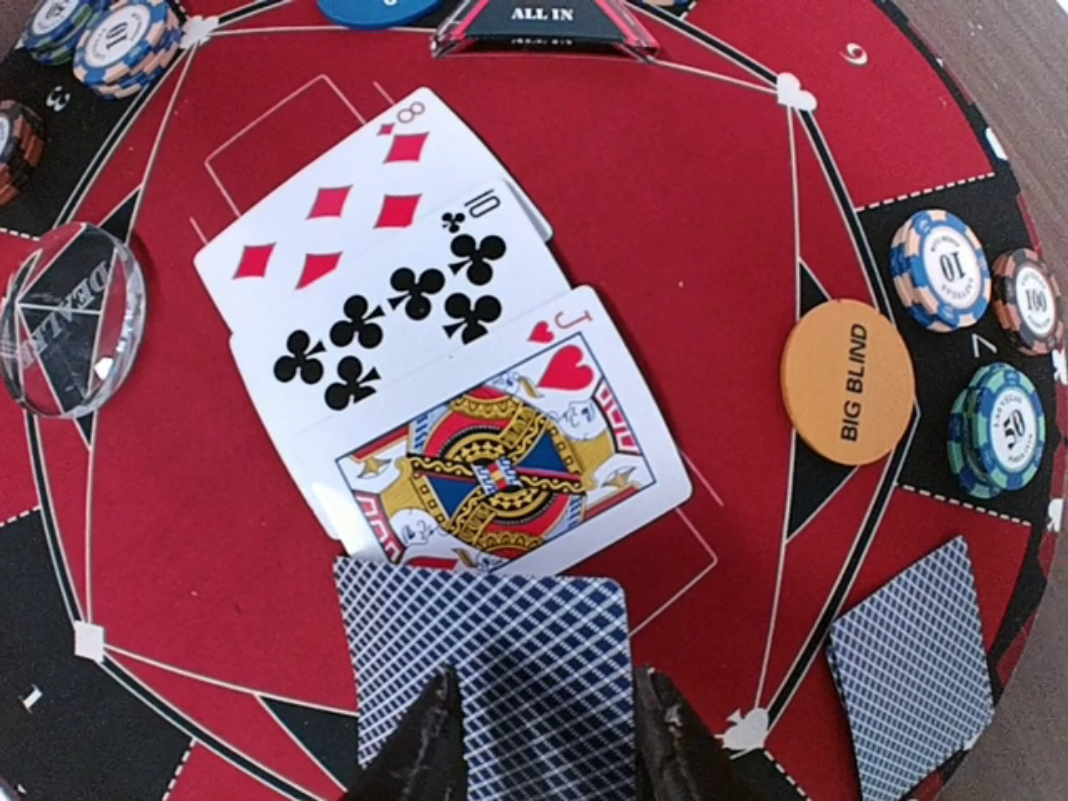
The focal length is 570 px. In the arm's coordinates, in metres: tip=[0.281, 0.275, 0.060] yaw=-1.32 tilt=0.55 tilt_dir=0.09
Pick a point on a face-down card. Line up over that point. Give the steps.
Face-down card: pixel (484, 668)
Where the gripper would land: (551, 699)
Error right in the image ~ -0.012 m
Error up in the image ~ 0.004 m
Image right, in the arm's axes = (cos(yaw), sin(yaw)) = (cos(-1.32), sin(-1.32)) = (0.248, -0.969)
Image up, in the arm's axes = (-sin(yaw), cos(yaw)) = (0.969, 0.248)
Move = error right * image right + error up * image up = -0.012 * (0.248, -0.969) + 0.004 * (0.969, 0.248) = (0.001, 0.013) m
Goal = tip + move = (0.281, 0.275) + (0.001, 0.013) = (0.282, 0.288) m
Length of the move = sqrt(0.001**2 + 0.013**2) = 0.013 m
Lined up to begin with (within 0.02 m)? 0.013 < 0.02, so yes
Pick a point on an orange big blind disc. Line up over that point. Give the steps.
Orange big blind disc: pixel (846, 382)
Where the gripper would land: (551, 699)
Error right in the image ~ 0.090 m
Error up in the image ~ 0.063 m
Image right, in the arm's axes = (cos(yaw), sin(yaw)) = (cos(-1.32), sin(-1.32)) = (0.248, -0.969)
Image up, in the arm's axes = (-sin(yaw), cos(yaw)) = (0.969, 0.248)
Move = error right * image right + error up * image up = 0.090 * (0.248, -0.969) + 0.063 * (0.969, 0.248) = (0.083, -0.072) m
Goal = tip + move = (0.281, 0.275) + (0.083, -0.072) = (0.364, 0.203) m
Length of the move = sqrt(0.083**2 + (-0.072)**2) = 0.110 m
Lined up to begin with (within 0.02 m)? 0.110 >= 0.02, so no
